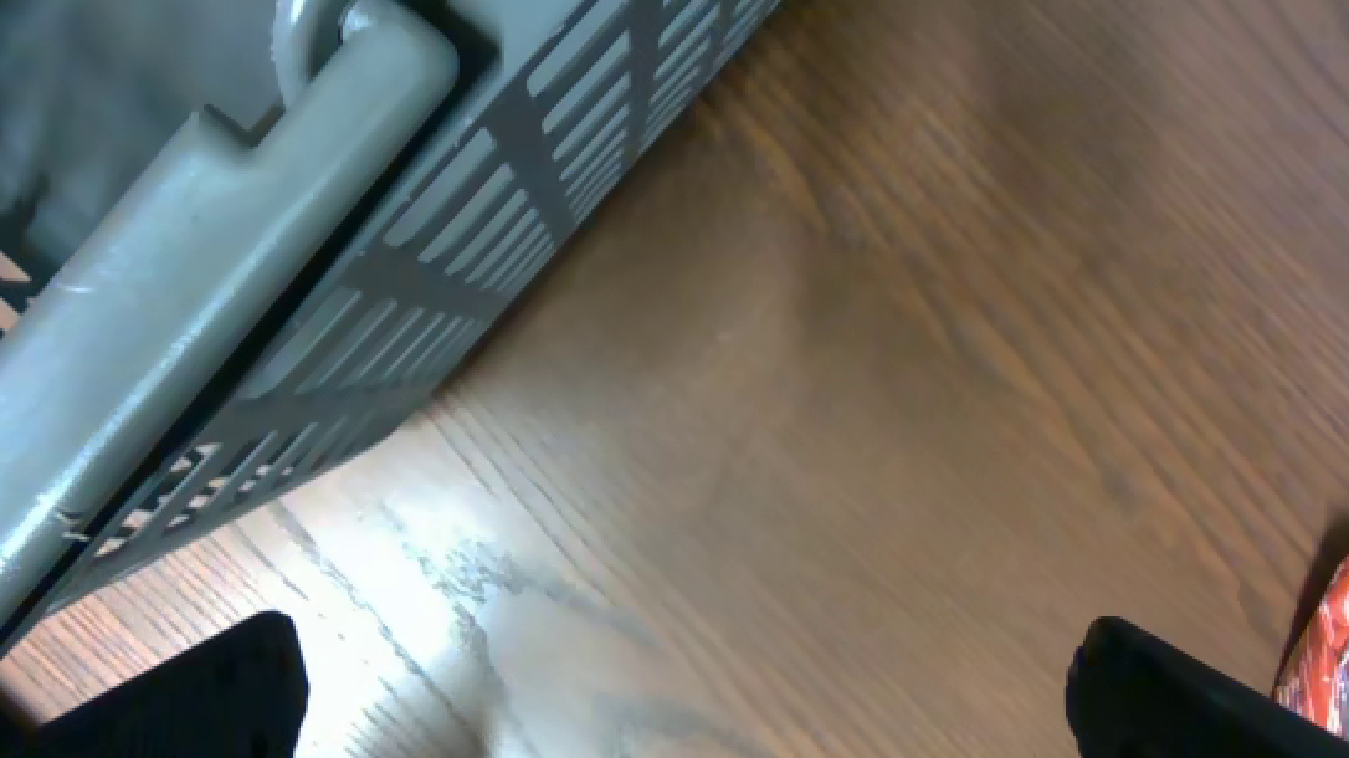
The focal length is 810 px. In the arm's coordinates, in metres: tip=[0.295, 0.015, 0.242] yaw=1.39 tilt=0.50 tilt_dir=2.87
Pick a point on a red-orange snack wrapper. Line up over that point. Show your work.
Red-orange snack wrapper: at (1340, 679)
Spot straight below the gripper: (647, 484)
Gap right in the picture ≈ 0.283 m
Gap up in the picture ≈ -0.075 m
Picture right, in the arm's axes = (cos(yaw), sin(yaw)) = (cos(1.39), sin(1.39)) = (0.180, 0.984)
Picture up, in the arm's axes = (-sin(yaw), cos(yaw)) = (-0.984, 0.180)
Move = gap right × picture right + gap up × picture up = 0.283 × (0.180, 0.984) + (-0.075) × (-0.984, 0.180) = (0.125, 0.265) m
Goal = tip + move = (0.295, 0.015) + (0.125, 0.265) = (0.420, 0.280) m
Distance to move = √(0.125² + 0.265²) = 0.293 m
Lined up to begin with (within 0.02 m)? 0.293 ≥ 0.02, so no
